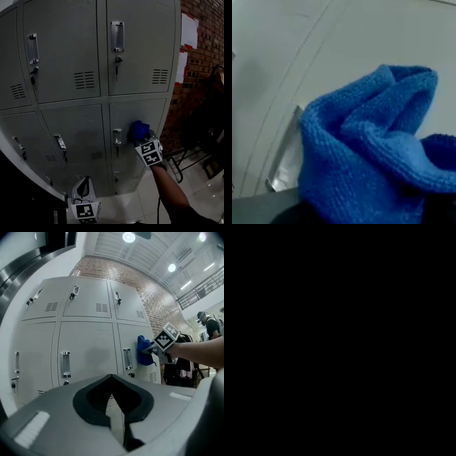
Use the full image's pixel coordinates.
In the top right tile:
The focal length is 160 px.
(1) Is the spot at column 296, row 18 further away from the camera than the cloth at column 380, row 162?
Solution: Yes.
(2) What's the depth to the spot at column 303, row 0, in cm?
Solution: 21.0
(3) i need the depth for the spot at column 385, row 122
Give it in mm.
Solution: 70
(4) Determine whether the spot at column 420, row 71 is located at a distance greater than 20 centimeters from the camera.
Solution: No.
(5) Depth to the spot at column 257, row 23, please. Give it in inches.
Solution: 11.0
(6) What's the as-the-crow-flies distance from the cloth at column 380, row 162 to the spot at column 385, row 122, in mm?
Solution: 18
